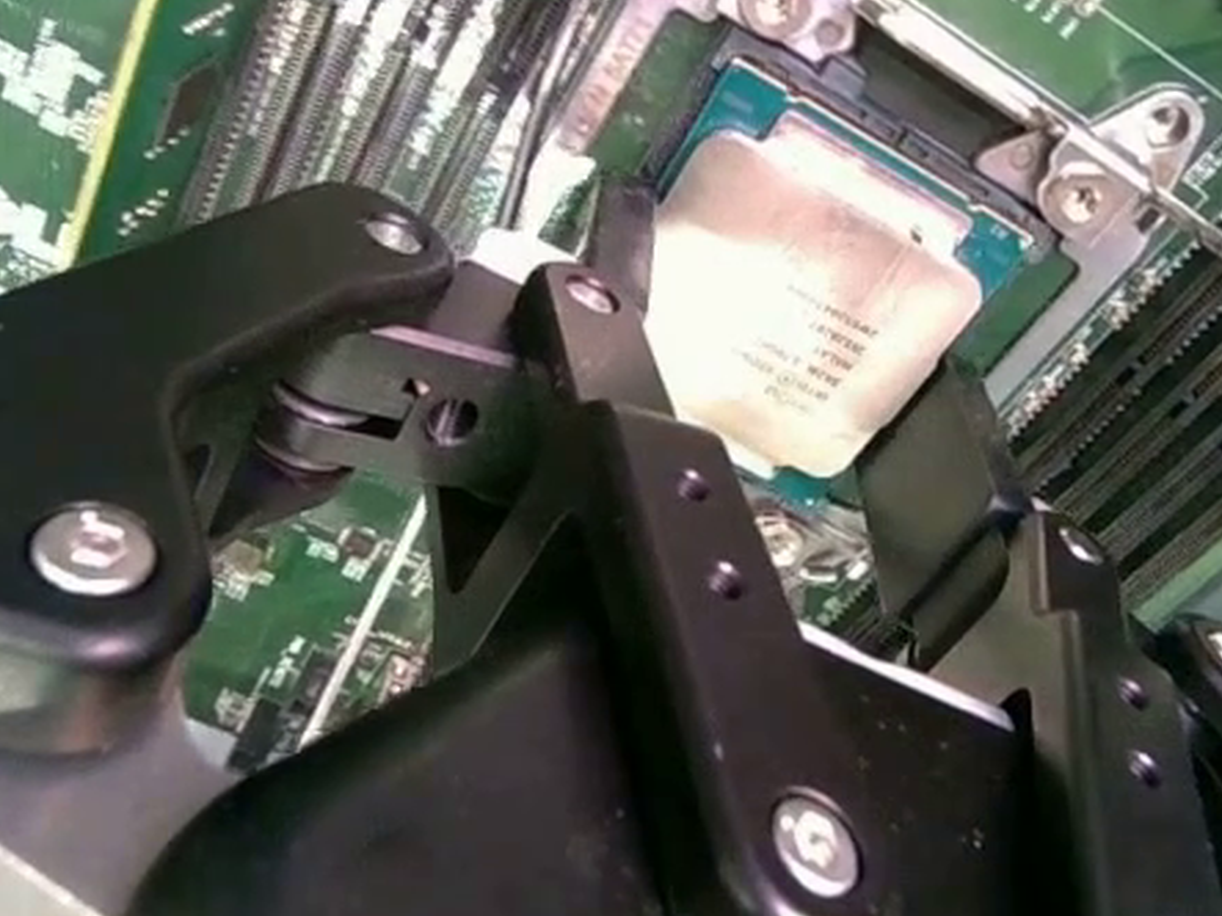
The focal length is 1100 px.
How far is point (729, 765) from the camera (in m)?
0.065
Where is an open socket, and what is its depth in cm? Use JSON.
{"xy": [765, 4], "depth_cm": 12.9}
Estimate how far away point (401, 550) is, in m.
0.189
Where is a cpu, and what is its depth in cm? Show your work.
Pixel: (817, 304)
Opposite edges: (658, 204), (930, 367)
Size in the image = sqrt((930 - 658)^2 + (367 - 204)^2) = 317 px
Physical size: about 4.4 cm
Distance = focal length * physical size / size in the image = 1100 * 4.4 / 317 = 15.3 cm
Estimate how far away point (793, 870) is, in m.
0.061
